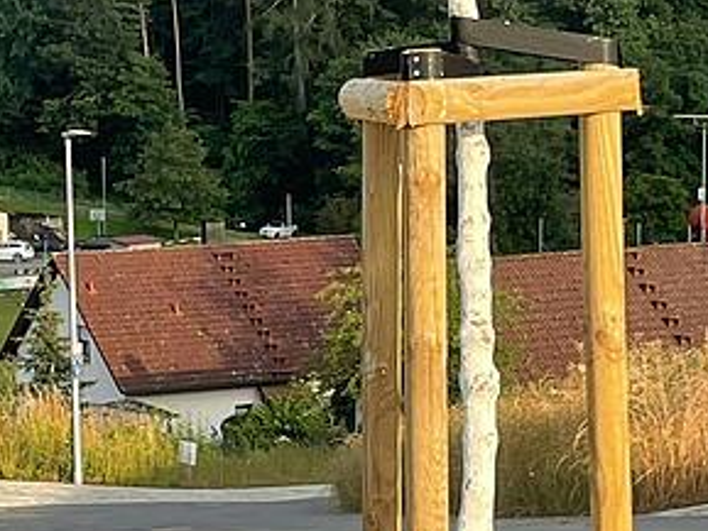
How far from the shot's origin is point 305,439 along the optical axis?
42.5 m

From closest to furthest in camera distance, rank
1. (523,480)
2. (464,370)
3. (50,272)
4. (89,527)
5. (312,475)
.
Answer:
(464,370) → (523,480) → (89,527) → (312,475) → (50,272)

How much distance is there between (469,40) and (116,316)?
166ft

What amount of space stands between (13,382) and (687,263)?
65.6 ft

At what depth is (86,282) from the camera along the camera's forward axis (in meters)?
56.1

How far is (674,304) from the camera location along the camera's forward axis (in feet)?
182

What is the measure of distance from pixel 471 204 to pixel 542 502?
37.2 feet

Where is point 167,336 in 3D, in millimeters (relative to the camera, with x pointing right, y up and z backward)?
(-4650, -1775, -55150)

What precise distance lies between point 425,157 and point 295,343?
51.9 meters

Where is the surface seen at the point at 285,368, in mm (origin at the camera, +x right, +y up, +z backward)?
(-1719, -2579, -55329)

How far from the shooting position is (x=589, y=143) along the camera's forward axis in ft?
15.6

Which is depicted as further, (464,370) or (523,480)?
(523,480)

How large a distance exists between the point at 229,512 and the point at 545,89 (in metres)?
16.9

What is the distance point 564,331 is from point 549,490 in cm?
3403

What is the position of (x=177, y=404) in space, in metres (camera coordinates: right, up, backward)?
(-4.29, -3.40, -53.71)

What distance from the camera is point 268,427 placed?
42.9 m

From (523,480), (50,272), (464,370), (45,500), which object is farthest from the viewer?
(50,272)

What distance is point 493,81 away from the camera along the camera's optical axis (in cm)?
467

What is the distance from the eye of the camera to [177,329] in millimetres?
55498

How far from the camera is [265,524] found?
1827 cm

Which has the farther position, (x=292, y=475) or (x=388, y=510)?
(x=292, y=475)

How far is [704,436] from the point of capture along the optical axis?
15.1 m
